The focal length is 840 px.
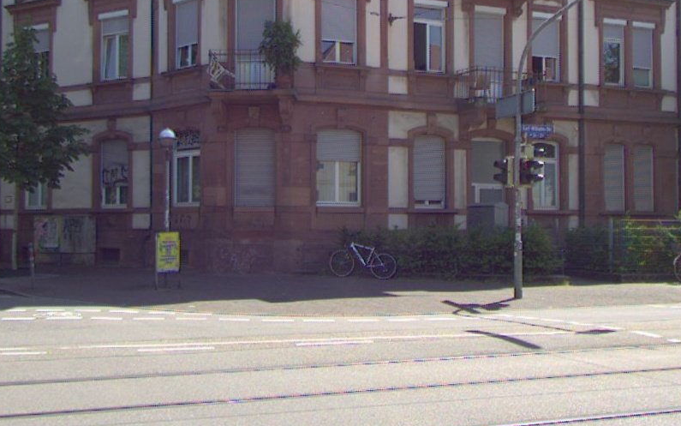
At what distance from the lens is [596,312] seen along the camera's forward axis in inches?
601

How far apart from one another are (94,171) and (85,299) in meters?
8.80

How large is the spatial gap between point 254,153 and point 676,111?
14.5 m

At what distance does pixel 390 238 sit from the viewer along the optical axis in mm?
22101

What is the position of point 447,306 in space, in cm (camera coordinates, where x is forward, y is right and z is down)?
(1649, 203, 173)

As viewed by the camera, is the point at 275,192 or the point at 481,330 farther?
the point at 275,192

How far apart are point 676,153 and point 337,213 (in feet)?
40.3

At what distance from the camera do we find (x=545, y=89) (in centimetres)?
2634

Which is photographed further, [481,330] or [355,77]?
[355,77]

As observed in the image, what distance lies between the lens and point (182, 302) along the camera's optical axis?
1693cm

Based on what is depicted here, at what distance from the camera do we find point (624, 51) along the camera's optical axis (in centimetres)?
2729

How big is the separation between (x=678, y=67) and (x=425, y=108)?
31.9ft

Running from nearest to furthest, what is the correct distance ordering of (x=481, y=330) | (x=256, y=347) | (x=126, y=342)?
(x=256, y=347), (x=126, y=342), (x=481, y=330)

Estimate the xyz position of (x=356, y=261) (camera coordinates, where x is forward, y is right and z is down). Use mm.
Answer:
(21988, 385, 1207)

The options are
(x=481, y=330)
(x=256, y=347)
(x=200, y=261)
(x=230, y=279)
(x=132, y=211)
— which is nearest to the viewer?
(x=256, y=347)

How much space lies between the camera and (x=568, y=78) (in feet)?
87.2

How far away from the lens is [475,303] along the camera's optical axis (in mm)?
17229

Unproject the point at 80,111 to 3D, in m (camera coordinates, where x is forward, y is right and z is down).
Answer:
(25.71, -8.13, -3.06)

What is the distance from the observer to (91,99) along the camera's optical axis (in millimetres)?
25539

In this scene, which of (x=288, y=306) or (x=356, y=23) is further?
(x=356, y=23)

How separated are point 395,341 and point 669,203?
19794 mm

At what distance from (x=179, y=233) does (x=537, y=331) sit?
13369 mm

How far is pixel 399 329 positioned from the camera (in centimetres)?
1225
